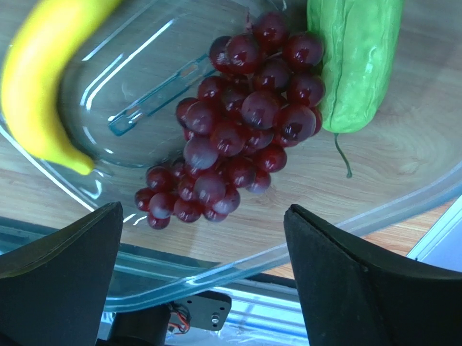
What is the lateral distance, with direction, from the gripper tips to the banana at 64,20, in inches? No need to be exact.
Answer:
left by 3
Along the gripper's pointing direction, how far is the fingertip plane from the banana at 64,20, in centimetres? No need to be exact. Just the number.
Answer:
10
